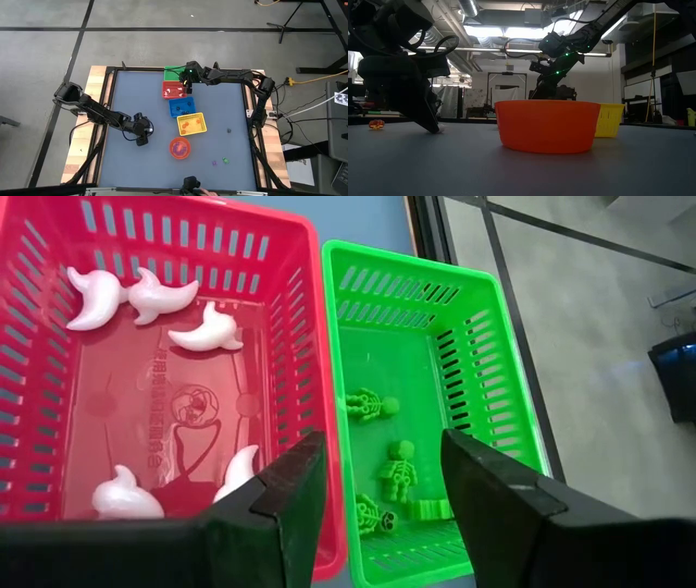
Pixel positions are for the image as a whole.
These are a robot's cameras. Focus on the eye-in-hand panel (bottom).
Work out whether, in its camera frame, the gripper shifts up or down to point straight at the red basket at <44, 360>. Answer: Up
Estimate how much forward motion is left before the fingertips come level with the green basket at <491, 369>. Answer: About 10 centimetres
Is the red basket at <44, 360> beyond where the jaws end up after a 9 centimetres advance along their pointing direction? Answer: No
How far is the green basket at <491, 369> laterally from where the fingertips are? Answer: Right: 7 centimetres
